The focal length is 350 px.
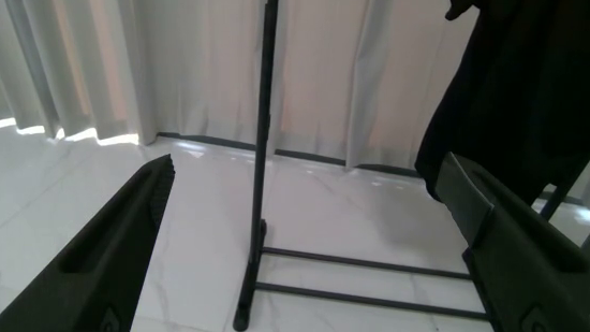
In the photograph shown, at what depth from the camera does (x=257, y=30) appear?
4.499 ft

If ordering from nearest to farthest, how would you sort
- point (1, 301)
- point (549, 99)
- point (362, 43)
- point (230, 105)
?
point (549, 99) < point (1, 301) < point (362, 43) < point (230, 105)

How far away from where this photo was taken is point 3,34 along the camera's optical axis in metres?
1.345

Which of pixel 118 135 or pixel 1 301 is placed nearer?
pixel 1 301

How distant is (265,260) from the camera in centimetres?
110.1

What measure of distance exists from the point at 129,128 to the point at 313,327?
120.8cm

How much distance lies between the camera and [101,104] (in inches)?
59.72

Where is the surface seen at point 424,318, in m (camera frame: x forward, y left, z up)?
(0.990, -0.369, -0.437)

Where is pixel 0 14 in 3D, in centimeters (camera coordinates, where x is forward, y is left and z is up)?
(130.1, 115.3, 59.4)

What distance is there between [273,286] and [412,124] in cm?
94.7

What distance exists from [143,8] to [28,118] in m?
0.781

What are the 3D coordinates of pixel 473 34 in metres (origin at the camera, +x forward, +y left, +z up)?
(0.786, -0.394, 0.289)

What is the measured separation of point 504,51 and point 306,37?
836 millimetres

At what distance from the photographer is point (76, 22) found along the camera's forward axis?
4.379ft

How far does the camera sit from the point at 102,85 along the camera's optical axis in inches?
58.15

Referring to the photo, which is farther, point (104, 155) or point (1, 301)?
point (104, 155)

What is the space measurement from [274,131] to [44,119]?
40.80 inches

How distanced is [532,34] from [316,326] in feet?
2.709

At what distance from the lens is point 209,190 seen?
1.363 metres

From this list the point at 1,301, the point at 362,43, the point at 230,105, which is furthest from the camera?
the point at 230,105

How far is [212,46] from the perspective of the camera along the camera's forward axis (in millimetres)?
1442

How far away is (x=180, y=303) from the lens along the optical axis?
0.929m

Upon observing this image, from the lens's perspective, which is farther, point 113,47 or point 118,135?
point 118,135
